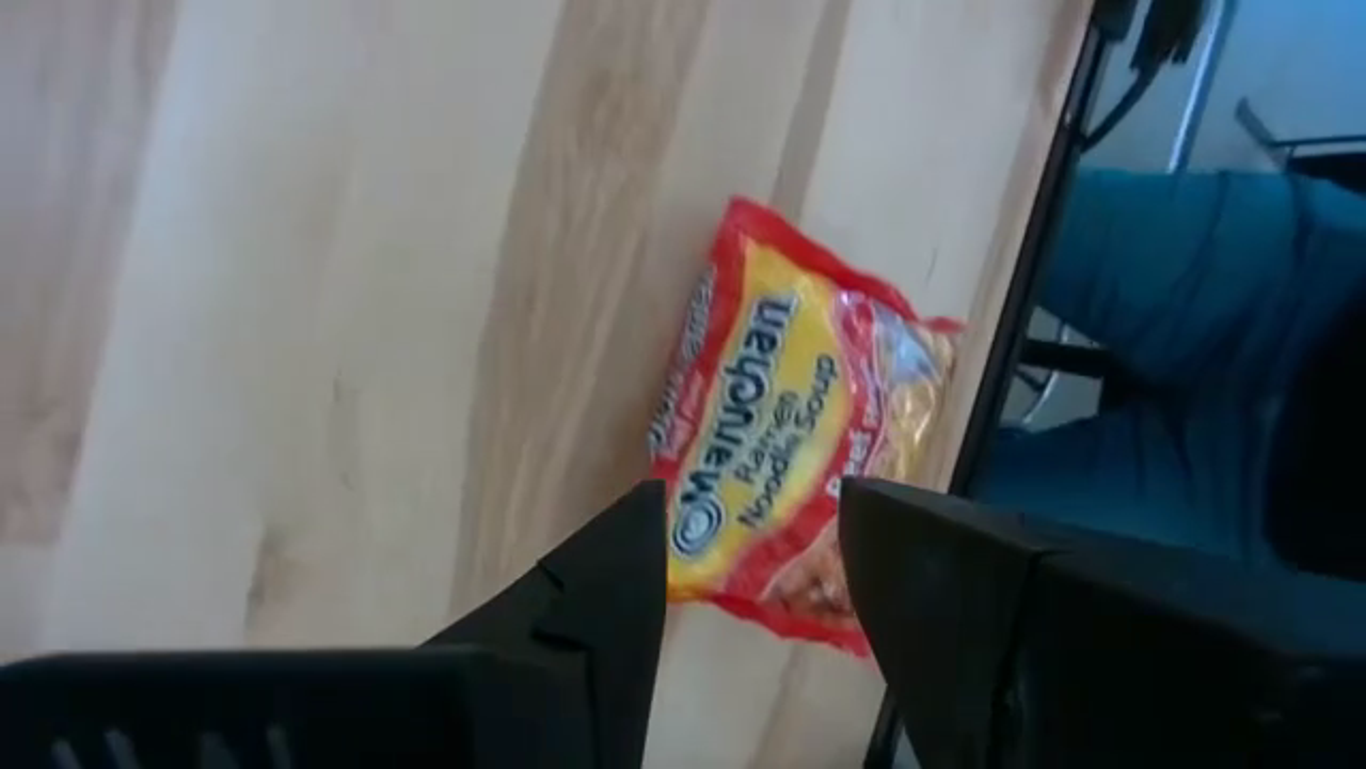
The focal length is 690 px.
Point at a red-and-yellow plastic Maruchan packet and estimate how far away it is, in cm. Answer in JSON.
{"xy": [803, 387], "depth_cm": 23.6}
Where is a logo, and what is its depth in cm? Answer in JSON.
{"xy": [699, 522], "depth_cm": 23.4}
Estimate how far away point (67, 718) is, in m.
0.036
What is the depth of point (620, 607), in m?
0.068
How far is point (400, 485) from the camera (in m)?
0.211
